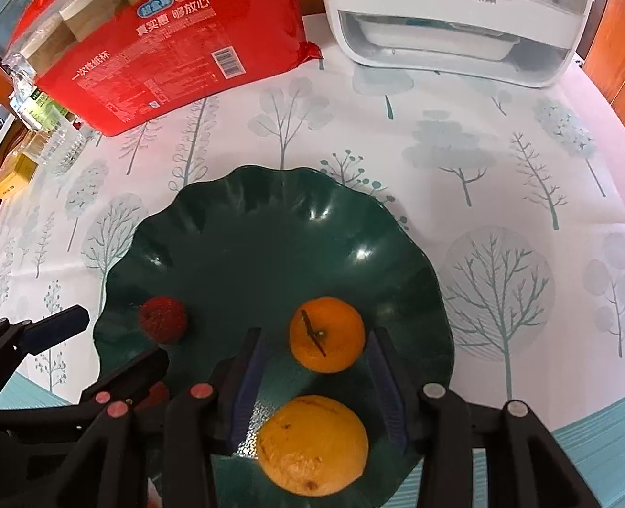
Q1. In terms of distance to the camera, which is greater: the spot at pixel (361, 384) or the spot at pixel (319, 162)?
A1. spot at pixel (319, 162)

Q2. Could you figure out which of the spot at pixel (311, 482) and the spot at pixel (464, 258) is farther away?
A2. spot at pixel (464, 258)

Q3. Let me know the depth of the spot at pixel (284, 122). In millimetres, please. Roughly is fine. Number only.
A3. 237

